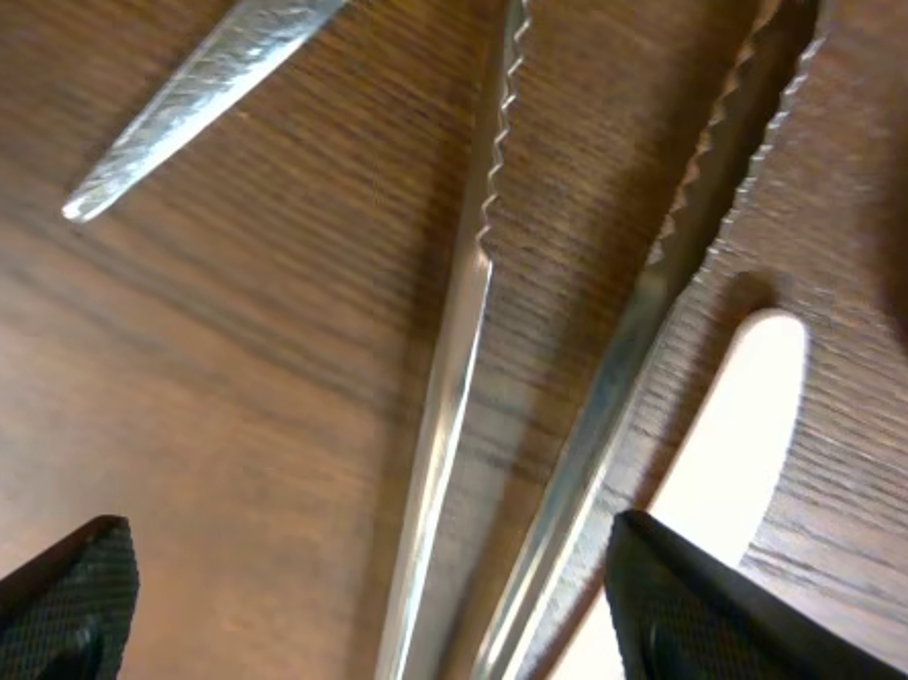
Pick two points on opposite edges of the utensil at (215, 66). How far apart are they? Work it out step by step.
Physical size: about 1.1 cm
Endpoints: (196, 47), (244, 95)
Size in pixels = sqrt((244 - 196)^2 + (95 - 47)^2) = 68 px
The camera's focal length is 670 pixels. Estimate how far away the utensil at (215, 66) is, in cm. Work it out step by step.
Distance = focal length * physical size / size in pixels = 670 * 1.1 / 68 = 10.8 cm
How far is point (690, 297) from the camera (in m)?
0.12
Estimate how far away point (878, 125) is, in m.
0.11
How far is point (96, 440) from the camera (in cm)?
13.8
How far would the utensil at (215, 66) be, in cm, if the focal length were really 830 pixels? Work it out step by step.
Distance = focal length * physical size / size in pixels = 830 * 1.1 / 68 = 13.4 cm
